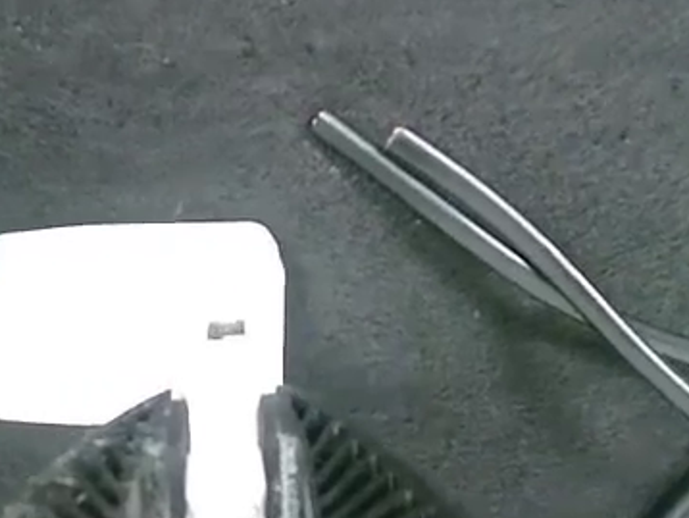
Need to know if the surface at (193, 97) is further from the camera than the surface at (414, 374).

no

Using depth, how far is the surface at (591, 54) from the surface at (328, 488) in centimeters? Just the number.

9.2

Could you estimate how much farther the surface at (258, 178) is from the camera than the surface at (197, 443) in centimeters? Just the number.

2.7

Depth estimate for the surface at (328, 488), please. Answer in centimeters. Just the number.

11.0

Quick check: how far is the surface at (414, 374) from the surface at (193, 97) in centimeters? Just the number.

6.9

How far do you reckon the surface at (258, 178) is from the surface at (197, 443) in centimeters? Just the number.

5.0

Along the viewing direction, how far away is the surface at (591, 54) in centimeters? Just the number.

15.7

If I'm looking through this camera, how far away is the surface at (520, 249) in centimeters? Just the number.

16.2

